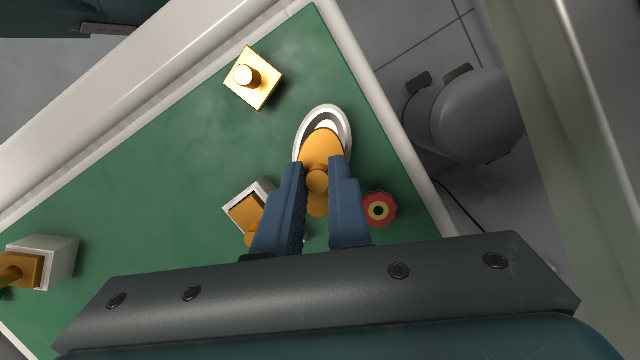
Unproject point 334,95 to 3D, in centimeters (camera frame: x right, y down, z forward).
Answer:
(1.2, -7.0, 21.0)

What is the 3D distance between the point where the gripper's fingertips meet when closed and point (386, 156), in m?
0.09

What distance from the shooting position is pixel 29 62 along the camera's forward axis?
1099 mm

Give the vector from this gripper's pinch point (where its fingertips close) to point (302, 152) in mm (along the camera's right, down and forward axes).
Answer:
(-10, -13, 6)

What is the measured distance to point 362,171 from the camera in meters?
0.22

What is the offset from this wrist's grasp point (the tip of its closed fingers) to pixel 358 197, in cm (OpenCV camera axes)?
(1.7, 1.2, -4.7)

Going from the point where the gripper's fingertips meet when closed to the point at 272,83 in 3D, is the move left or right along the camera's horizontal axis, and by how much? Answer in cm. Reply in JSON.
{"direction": "left", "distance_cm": 3.5}

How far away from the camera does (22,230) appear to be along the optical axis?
0.27 meters

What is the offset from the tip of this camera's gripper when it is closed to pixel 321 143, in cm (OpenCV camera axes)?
(0.2, -1.8, 0.4)

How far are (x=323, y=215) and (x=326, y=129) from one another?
2.20 inches

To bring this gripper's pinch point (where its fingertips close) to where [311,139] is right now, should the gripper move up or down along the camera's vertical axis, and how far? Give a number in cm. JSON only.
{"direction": "up", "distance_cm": 2.1}

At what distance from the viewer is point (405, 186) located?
8.80 inches

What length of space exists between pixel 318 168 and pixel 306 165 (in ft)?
0.07

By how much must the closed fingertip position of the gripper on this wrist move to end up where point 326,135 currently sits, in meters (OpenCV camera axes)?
(0.005, -0.023, 0.003)

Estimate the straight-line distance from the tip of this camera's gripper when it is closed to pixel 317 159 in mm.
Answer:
11

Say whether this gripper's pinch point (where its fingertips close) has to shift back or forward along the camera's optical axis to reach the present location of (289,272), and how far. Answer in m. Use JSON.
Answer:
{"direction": "back", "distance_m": 0.090}

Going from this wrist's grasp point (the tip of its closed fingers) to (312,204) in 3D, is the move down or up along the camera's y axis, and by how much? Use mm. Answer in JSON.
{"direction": "down", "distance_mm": 21}

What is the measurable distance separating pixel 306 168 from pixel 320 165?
1.3cm

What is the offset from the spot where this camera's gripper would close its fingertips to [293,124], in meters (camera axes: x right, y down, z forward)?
(-0.022, -0.044, 0.066)

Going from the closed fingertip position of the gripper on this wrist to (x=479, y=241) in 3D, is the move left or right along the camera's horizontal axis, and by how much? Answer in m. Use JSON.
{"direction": "right", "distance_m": 0.039}
